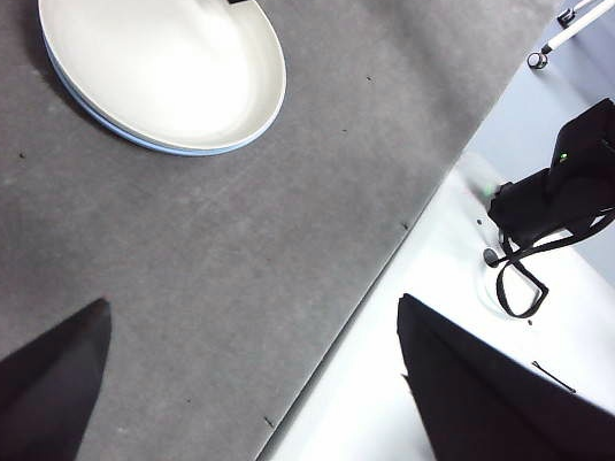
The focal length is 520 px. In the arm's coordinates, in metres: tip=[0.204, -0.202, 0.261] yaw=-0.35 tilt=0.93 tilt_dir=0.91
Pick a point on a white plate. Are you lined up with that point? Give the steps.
White plate: pixel (179, 67)
Where the gripper would land if it went straight down: (107, 414)
Gap right in the image ≈ 0.020 m
Gap up in the image ≈ 0.269 m
Image right, in the arm's axes = (cos(yaw), sin(yaw)) = (cos(-0.35), sin(-0.35)) = (0.939, -0.343)
Image up, in the arm's axes = (-sin(yaw), cos(yaw)) = (0.343, 0.939)
Move = gap right · image right + gap up · image up = 0.020 · (0.939, -0.343) + 0.269 · (0.343, 0.939) = (0.111, 0.246) m
Target = tip + move = (0.204, -0.202) + (0.111, 0.246) = (0.315, 0.044) m
Distance to move = √(0.111² + 0.246²) = 0.270 m
Lined up (within 0.02 m)? 0.270 ≥ 0.02, so no
